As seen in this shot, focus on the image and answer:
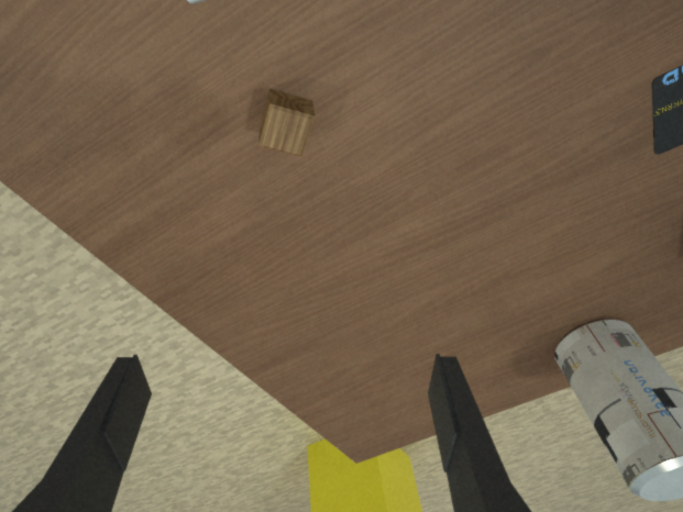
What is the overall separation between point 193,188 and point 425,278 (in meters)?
0.178

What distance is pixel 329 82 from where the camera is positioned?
0.249m

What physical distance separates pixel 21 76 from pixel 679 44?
0.344 m

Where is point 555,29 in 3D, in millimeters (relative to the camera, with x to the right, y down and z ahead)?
(110, -117, 246)

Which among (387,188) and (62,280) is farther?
(62,280)

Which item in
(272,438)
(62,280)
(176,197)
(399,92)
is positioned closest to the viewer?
(399,92)

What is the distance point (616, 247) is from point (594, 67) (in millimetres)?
146

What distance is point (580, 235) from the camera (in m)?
0.340

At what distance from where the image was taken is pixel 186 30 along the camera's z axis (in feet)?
0.736

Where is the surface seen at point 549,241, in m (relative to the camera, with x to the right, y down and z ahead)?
(0.147, -0.011, 0.341)

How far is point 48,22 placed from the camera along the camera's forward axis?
0.215m

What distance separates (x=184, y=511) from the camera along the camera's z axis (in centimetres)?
201.5

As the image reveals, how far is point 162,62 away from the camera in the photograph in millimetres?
232

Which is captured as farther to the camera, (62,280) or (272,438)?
(272,438)

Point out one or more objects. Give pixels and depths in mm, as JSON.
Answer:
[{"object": "block", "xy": [286, 122], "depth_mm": 236}, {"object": "can", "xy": [641, 413], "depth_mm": 338}]

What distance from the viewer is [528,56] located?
254 mm

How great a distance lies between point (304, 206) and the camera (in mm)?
298

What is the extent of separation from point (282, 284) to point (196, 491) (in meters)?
1.919
